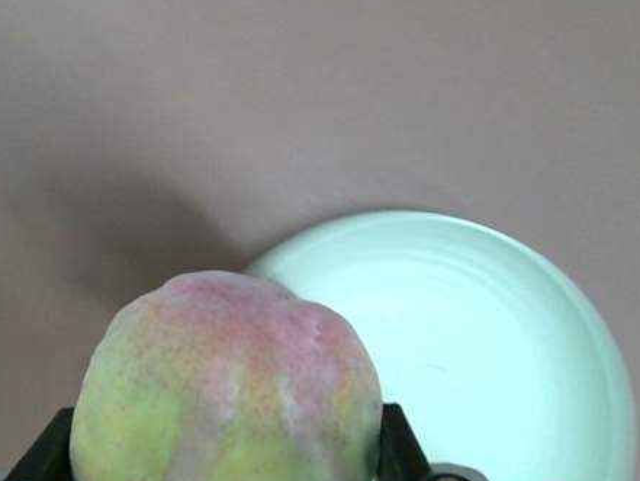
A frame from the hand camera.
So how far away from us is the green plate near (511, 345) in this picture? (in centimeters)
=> 31.0 centimeters.
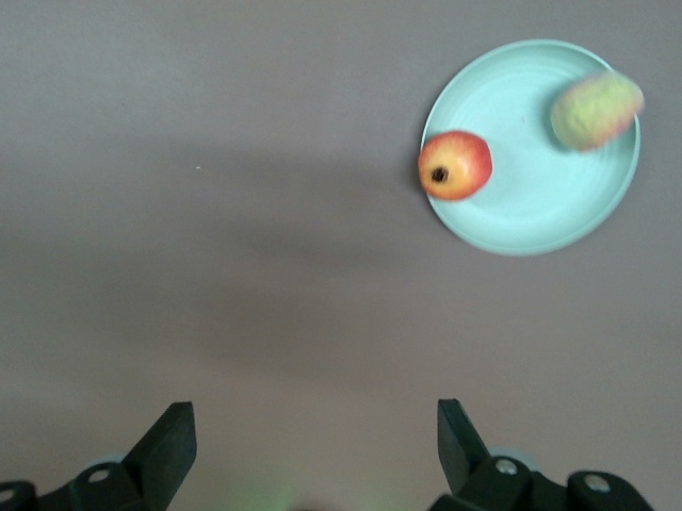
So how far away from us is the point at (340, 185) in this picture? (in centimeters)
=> 51.0 centimeters.
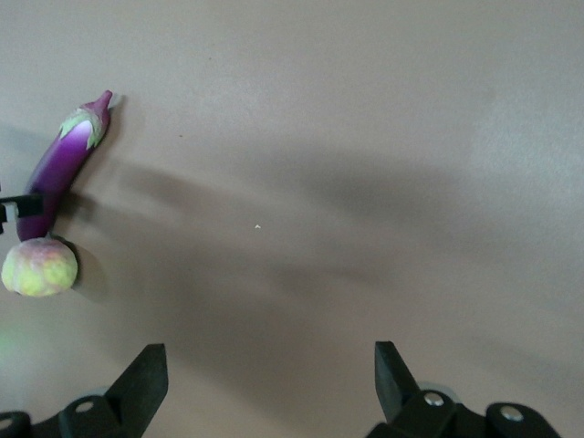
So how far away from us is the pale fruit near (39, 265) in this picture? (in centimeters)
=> 41.2 centimeters.
